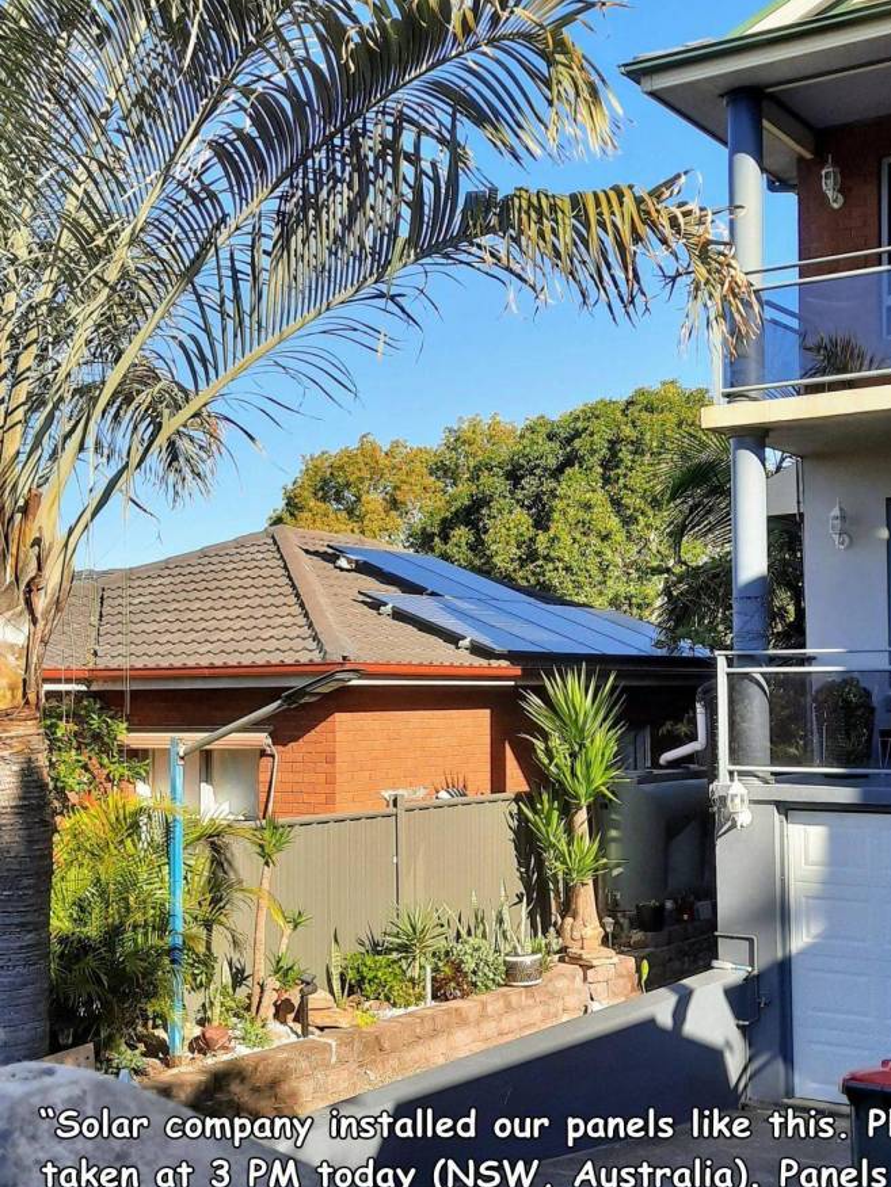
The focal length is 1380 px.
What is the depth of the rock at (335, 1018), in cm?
1101.6
